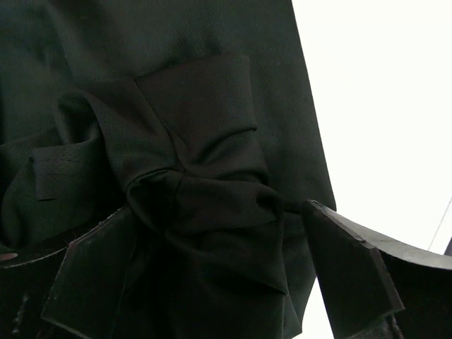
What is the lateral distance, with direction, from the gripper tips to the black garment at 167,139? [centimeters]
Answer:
2.8 centimeters left, roughly.
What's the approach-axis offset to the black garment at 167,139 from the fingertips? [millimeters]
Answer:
17 millimeters ahead.
